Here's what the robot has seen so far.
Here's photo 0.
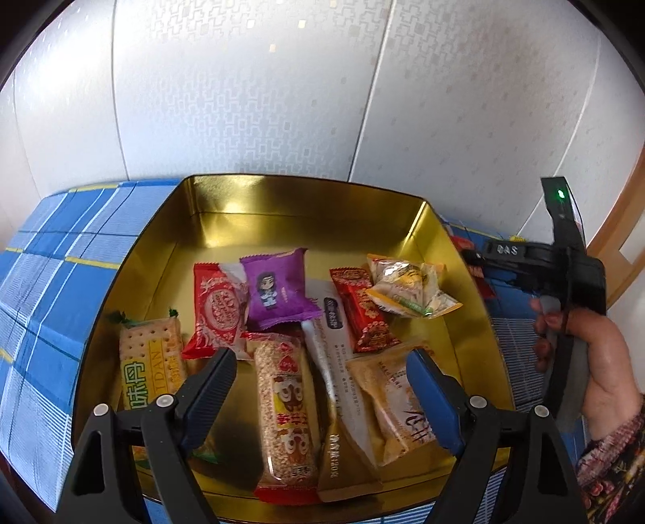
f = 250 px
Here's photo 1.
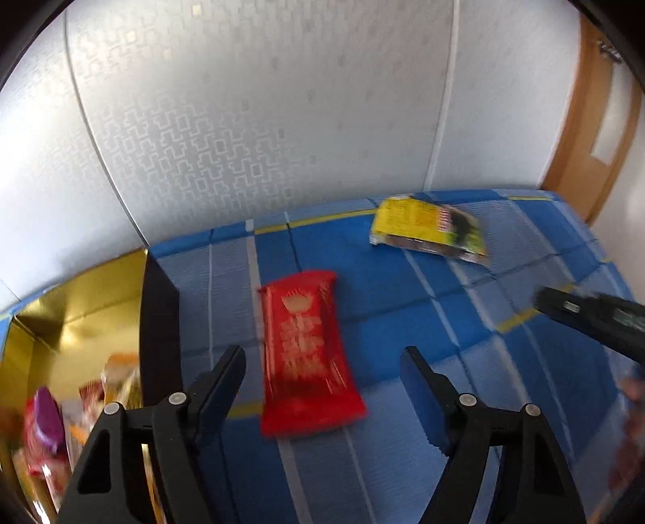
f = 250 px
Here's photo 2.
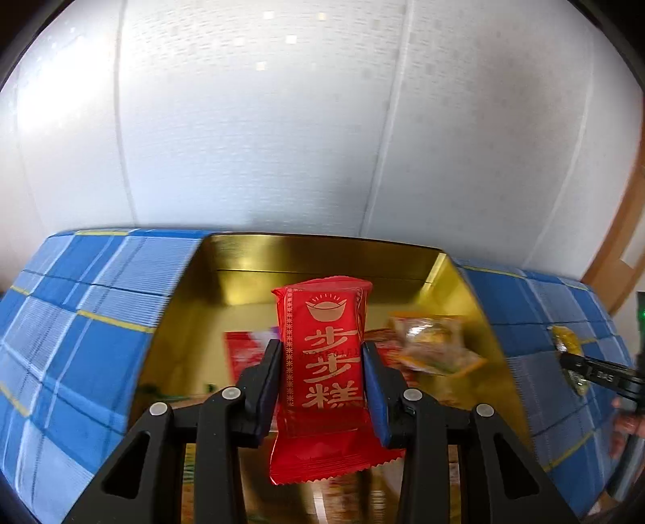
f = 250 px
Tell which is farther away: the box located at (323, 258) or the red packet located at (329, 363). The box.
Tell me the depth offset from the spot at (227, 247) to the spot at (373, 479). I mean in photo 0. About -118 mm.
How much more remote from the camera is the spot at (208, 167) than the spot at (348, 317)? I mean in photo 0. About 131 mm.
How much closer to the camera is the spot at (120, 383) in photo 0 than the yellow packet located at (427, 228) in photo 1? 88 mm.
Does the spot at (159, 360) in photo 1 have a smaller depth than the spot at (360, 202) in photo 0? Yes.
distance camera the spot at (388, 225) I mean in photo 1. About 215 mm.
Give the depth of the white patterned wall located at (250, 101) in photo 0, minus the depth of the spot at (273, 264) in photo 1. 37 mm.
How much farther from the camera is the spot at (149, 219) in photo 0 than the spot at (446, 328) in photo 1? 68 mm.
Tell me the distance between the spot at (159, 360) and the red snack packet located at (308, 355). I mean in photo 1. About 102 mm.
